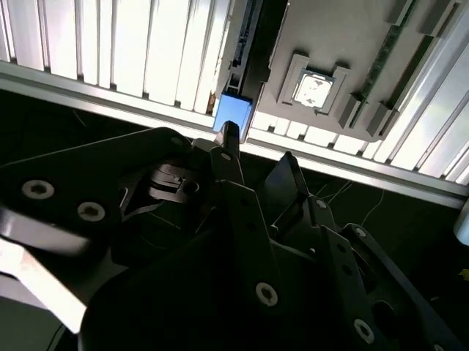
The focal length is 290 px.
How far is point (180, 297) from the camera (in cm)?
6.4
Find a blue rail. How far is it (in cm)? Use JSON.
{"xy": [233, 112], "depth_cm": 18.9}
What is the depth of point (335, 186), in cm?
140.3
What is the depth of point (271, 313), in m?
0.061
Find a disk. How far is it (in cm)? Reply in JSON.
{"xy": [253, 44], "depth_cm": 16.9}
